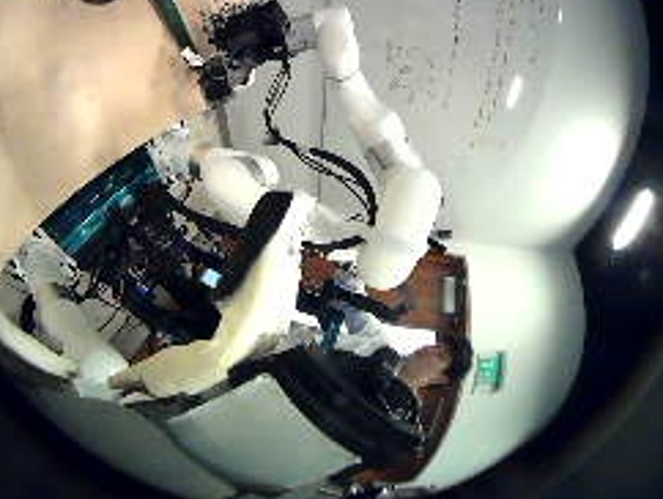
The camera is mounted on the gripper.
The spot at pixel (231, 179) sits 30.1 centimetres from the camera.
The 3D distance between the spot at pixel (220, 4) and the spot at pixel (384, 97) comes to 88.6 centimetres.
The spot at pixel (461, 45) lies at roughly 54.2 centimetres from the camera.
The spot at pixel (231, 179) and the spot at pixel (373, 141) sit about 26.6 centimetres from each other.
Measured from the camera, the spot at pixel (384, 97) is 85.4 centimetres away.
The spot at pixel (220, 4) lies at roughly 21.3 centimetres from the camera.
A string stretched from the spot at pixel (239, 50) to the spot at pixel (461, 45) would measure 99.1 centimetres.
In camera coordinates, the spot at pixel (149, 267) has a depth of 63.6 centimetres.
